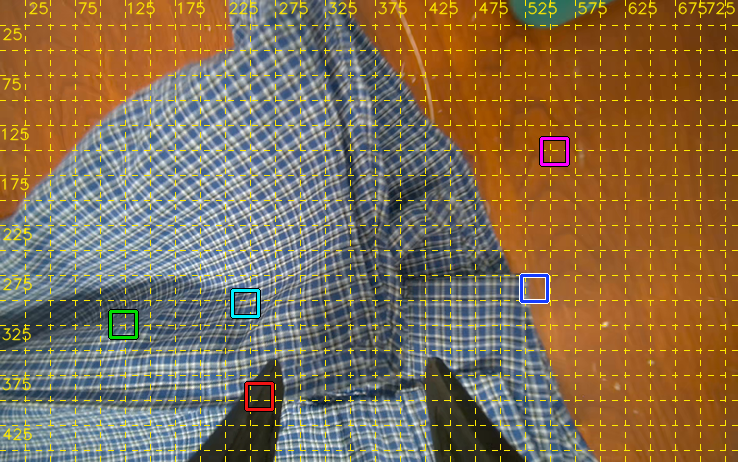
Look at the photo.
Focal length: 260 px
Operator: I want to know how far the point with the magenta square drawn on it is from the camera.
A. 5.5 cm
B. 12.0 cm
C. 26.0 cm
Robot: B.
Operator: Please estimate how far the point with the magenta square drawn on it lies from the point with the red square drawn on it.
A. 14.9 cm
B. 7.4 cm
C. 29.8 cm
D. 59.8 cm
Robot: A.
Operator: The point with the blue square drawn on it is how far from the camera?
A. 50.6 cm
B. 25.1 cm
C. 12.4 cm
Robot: C.
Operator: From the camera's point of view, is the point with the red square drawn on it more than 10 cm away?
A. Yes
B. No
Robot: B.
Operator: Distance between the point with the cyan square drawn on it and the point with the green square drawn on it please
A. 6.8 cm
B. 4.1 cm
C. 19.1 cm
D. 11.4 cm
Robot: A.
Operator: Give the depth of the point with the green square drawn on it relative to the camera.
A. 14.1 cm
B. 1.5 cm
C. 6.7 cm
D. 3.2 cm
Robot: A.
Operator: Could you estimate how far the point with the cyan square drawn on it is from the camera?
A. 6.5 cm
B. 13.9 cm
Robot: B.
